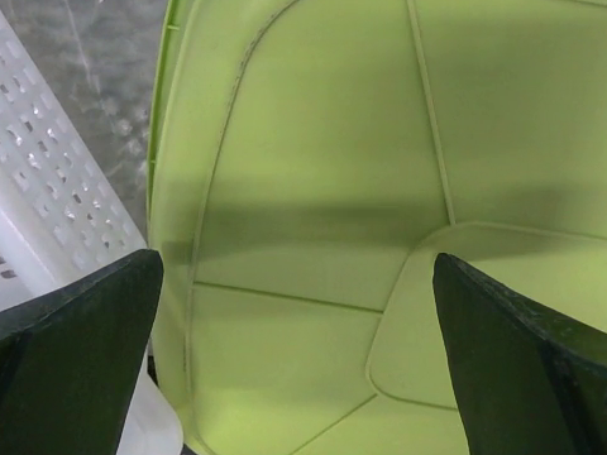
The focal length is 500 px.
- Which is nearest the camera out of the point at (305, 235) and the point at (252, 373)? Reply in plain English.
- The point at (305, 235) is in front.
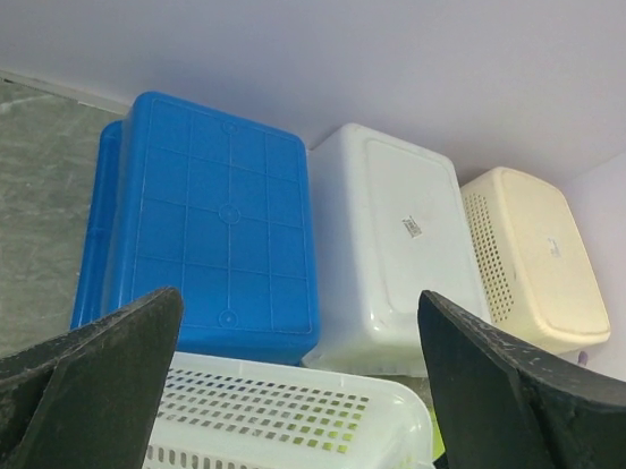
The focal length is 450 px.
- Which is nearest the camera out of the point at (419, 193) and the point at (365, 312)? Reply in plain English.
- The point at (365, 312) is in front.
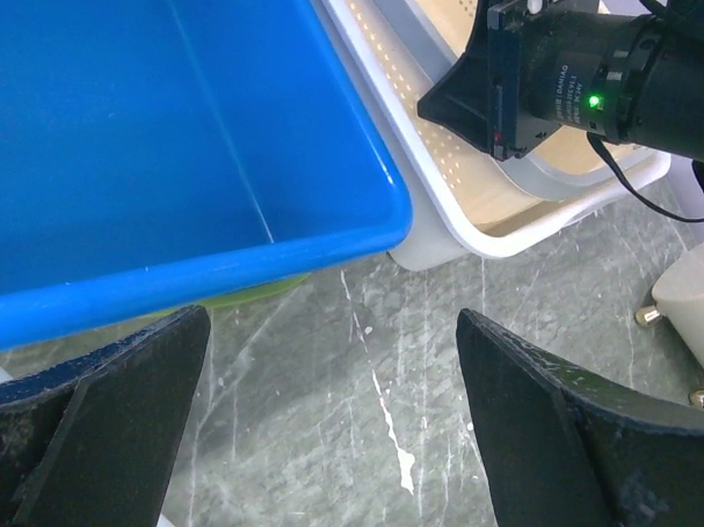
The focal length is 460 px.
- Which is nearest the camera out of the point at (524, 313) and the point at (71, 189)? Reply in plain English.
- The point at (71, 189) is in front.
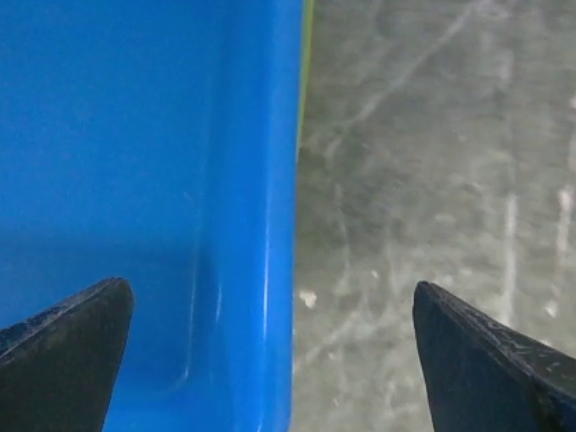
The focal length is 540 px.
- Which is nearest the camera out of the point at (499, 90) and the point at (289, 352)? Reply in plain English.
- The point at (289, 352) is in front.
